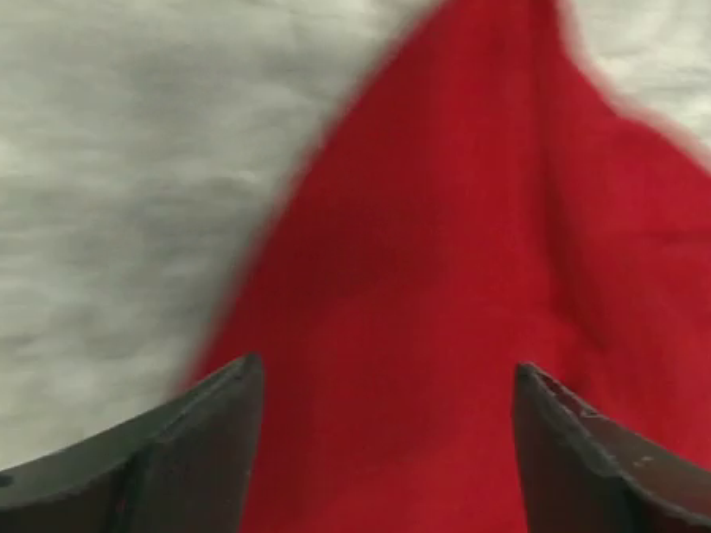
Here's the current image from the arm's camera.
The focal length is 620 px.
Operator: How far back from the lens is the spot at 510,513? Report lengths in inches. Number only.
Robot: 11.0
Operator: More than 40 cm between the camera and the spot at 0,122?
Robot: no
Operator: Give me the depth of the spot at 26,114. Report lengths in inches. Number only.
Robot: 7.0
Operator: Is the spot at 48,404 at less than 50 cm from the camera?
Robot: yes
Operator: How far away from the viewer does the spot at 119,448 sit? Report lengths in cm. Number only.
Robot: 9.2
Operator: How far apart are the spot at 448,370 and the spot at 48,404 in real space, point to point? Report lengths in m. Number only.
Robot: 0.142
